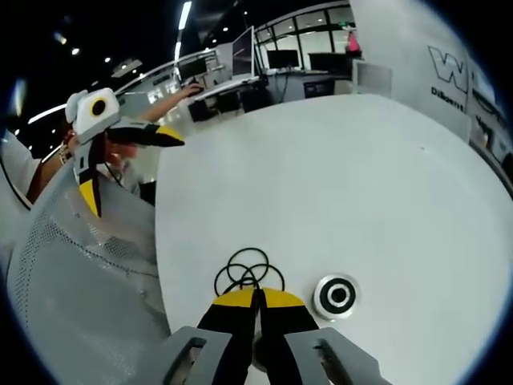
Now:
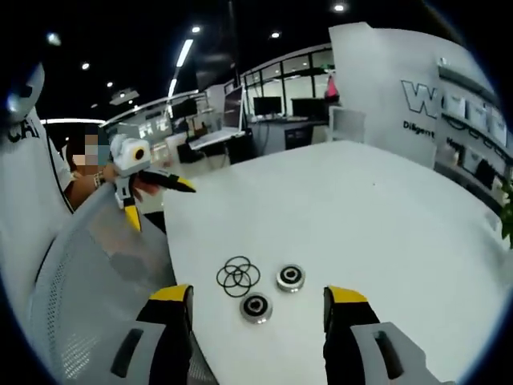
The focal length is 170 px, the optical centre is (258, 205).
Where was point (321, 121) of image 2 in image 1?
[342, 75]
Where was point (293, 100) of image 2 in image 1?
[311, 55]
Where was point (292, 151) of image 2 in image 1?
[315, 100]
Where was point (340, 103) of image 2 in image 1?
[363, 59]
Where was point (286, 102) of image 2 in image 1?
[303, 57]
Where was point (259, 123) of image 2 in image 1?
[275, 76]
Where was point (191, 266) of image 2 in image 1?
[179, 262]
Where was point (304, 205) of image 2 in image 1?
[347, 165]
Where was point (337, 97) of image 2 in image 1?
[360, 52]
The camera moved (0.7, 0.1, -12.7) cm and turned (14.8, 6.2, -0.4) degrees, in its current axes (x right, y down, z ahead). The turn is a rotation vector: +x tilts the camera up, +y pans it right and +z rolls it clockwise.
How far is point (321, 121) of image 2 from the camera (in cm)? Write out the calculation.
Match in image 1: (342, 75)
Lens distortion: too large to triangulate
Estimated depth ≈ 213.5 cm
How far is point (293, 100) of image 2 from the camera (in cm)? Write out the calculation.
Match in image 1: (311, 55)
Lens distortion: too large to triangulate
Estimated depth ≈ 318.7 cm
